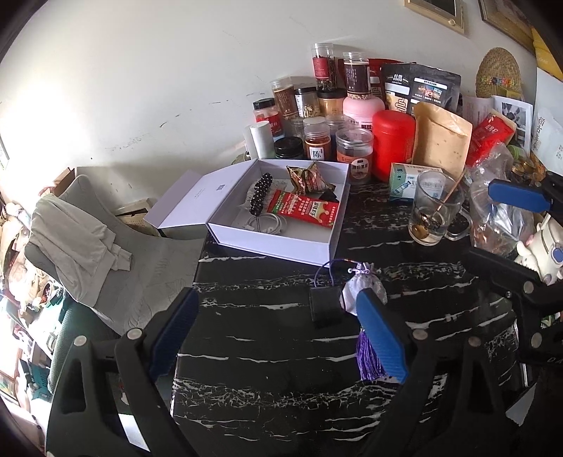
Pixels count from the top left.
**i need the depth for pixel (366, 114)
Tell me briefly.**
Pixel (366, 114) is at a depth of 43.7 centimeters.

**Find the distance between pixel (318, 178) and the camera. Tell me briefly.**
The distance from the camera to pixel (318, 178) is 44.8 centimeters.

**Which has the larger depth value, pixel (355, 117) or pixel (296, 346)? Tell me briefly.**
Of the pair pixel (355, 117) and pixel (296, 346), the one farther out is pixel (355, 117).

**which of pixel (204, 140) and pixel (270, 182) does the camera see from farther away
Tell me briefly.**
Comparing how far pixel (204, 140) and pixel (270, 182) are from the camera, the farther is pixel (204, 140).

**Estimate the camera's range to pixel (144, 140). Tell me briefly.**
Pixel (144, 140) appears at a camera distance of 65.1 centimeters.

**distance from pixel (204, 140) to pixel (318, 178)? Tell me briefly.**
Going straight from pixel (204, 140) to pixel (318, 178) covers 44.9 centimeters.

